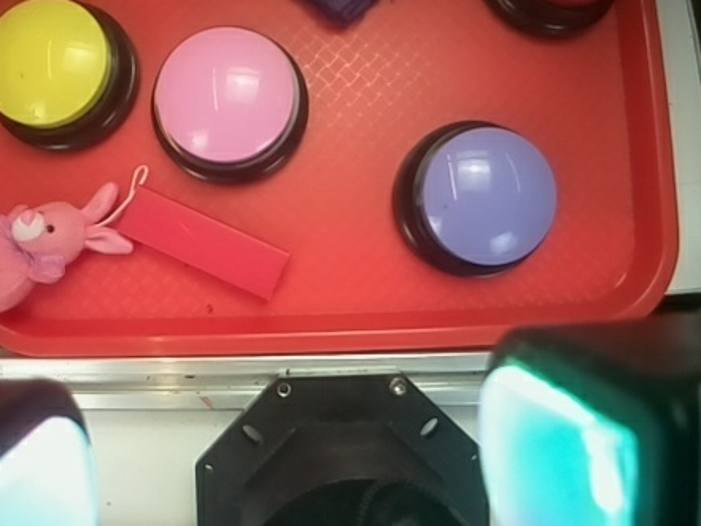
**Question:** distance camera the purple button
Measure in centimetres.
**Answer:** 29.1 centimeters.

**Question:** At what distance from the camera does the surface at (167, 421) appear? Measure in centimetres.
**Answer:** 30.9 centimeters.

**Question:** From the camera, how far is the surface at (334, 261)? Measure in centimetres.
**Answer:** 31.7 centimeters.

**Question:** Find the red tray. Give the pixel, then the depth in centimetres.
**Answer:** (636, 151), 33.5 centimeters

